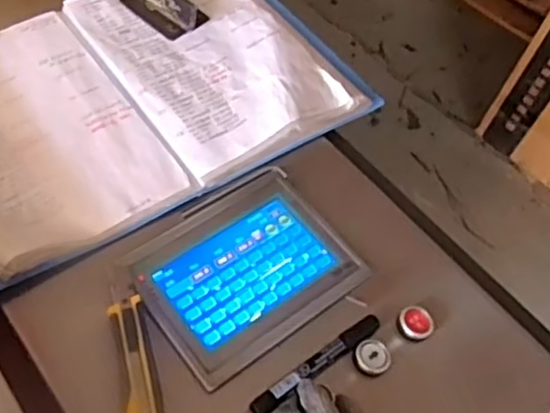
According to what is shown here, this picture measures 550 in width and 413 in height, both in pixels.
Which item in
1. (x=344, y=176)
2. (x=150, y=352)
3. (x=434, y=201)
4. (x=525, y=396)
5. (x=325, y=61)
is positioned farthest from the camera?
(x=434, y=201)

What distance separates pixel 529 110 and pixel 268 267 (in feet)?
3.958

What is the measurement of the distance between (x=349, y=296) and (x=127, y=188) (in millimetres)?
230

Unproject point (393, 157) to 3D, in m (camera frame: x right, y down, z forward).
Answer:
(0.285, -0.124, 1.715)

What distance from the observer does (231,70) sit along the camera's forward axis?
28.92 inches

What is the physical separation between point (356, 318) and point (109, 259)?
228 millimetres

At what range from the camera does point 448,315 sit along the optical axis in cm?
62.5

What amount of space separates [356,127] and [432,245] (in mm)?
1089

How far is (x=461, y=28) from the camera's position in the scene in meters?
2.011

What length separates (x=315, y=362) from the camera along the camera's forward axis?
57.6cm

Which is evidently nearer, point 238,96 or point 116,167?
point 116,167

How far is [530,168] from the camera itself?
1.734m

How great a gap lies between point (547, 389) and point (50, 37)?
1.970 feet

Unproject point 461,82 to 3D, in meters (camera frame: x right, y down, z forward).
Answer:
(0.492, -0.337, 1.884)

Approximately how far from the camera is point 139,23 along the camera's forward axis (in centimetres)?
76.5

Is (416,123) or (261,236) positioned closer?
(261,236)

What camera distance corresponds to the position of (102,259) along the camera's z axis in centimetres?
59.8

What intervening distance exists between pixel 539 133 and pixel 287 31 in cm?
107.8

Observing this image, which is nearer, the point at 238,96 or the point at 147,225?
the point at 147,225

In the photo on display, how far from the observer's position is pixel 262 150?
2.226ft

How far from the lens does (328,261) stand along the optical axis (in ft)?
2.115

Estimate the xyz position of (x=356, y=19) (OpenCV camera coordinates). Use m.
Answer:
(0.232, -0.547, 1.982)

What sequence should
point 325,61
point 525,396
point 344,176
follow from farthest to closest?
point 325,61 > point 344,176 > point 525,396
